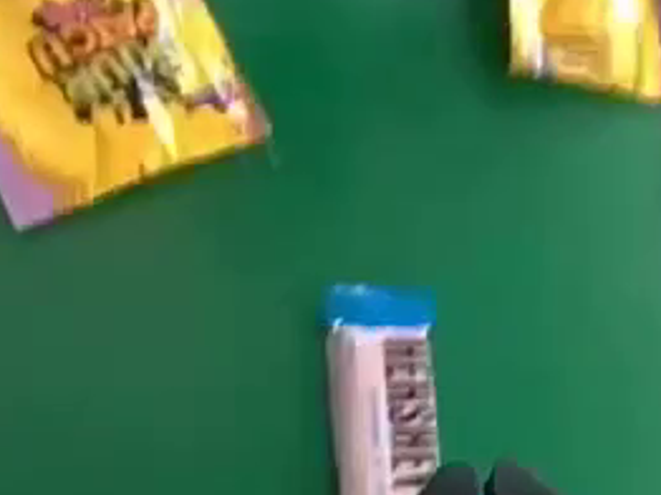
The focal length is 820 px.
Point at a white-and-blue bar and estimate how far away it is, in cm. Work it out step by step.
Position in the image: (384, 407)
Opposite edges: (331, 434), (434, 430)
Size in the image = sqrt((434 - 331)^2 + (434 - 430)^2) = 103 px
Physical size: about 3.0 cm
Distance from the camera = focal length * physical size / size in the image = 820 * 3.0 / 103 = 23.9 cm
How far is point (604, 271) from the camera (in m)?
0.272
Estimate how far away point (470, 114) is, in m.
0.266
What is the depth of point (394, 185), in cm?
25.2
